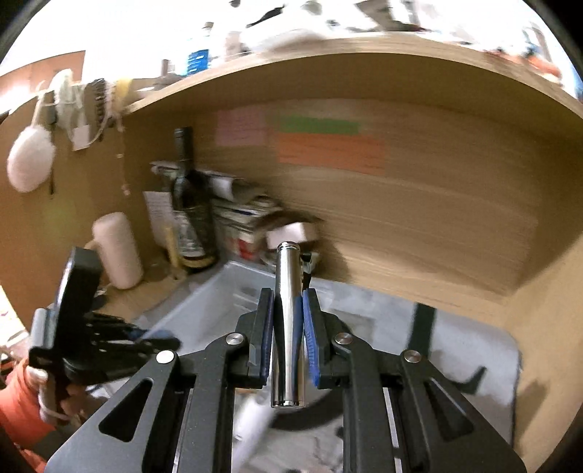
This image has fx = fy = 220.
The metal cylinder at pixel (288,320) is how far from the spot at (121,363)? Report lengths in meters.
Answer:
0.161 m
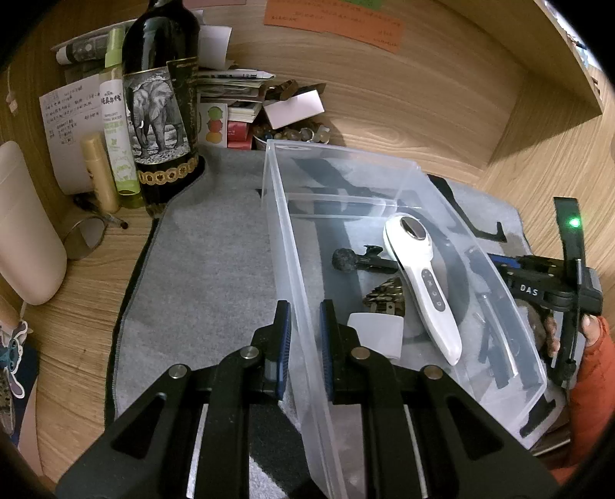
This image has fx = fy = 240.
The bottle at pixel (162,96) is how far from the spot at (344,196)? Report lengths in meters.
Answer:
0.206 m
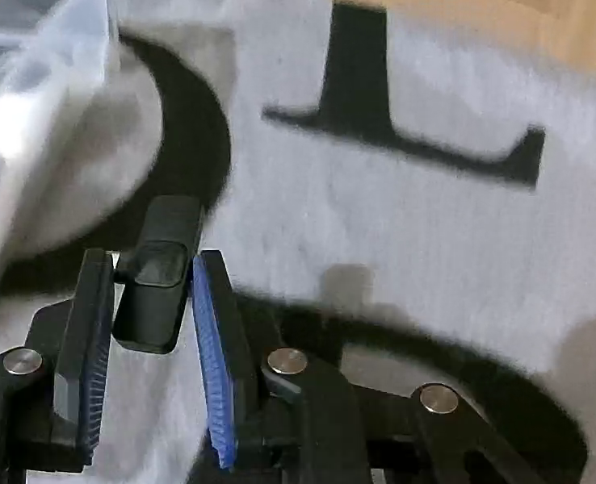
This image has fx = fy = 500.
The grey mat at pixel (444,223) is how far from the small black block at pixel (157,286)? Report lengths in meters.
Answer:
0.160 m
